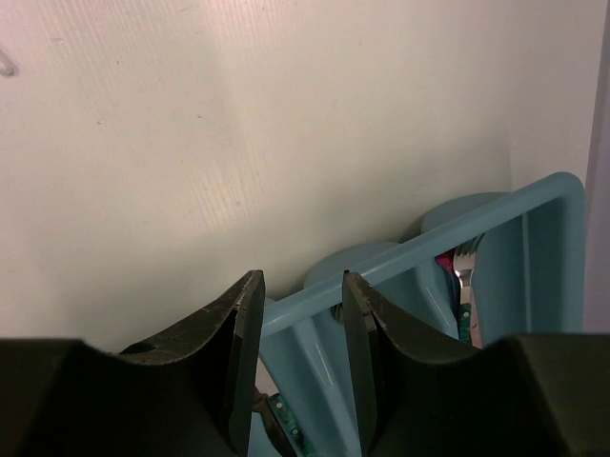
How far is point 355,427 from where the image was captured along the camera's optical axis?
345 millimetres

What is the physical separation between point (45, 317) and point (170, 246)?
0.365 feet

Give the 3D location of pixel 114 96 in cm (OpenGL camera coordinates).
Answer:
(-13.0, 9.1, -25.9)

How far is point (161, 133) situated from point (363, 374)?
24.2 cm

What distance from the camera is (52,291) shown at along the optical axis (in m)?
0.289

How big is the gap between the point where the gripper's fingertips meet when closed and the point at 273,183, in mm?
178

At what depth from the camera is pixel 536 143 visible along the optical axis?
39.2 centimetres

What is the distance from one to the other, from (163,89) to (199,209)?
94 millimetres

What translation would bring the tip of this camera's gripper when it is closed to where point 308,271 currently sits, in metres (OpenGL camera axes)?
(0.006, -0.022, -0.207)

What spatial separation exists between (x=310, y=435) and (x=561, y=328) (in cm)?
28.6

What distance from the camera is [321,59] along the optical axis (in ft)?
0.966

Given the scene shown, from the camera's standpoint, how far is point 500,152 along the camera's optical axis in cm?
38.1

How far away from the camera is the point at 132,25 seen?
0.813 ft

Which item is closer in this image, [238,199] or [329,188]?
[238,199]

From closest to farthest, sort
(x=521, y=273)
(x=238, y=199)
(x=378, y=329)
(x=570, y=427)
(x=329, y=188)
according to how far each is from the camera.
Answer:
(x=570, y=427) → (x=378, y=329) → (x=238, y=199) → (x=329, y=188) → (x=521, y=273)

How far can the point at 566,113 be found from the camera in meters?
0.392

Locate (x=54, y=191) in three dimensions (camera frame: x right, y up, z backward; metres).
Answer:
(-0.177, 0.025, -0.267)

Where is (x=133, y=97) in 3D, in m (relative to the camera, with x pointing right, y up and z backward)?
(-0.118, 0.091, -0.263)

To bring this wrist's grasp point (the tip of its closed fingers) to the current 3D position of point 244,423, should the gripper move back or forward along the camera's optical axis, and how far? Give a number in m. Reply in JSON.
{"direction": "back", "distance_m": 0.044}

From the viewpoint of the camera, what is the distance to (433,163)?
14.15 inches

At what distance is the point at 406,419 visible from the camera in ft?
0.198

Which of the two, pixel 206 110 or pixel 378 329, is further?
pixel 206 110

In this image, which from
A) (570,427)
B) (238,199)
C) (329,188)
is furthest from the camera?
(329,188)

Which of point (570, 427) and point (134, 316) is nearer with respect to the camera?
point (570, 427)

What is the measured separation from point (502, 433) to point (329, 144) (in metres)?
0.299

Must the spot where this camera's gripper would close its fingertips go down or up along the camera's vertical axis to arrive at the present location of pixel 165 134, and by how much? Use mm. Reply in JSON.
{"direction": "up", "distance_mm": 89}

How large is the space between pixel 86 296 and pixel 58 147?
119 millimetres
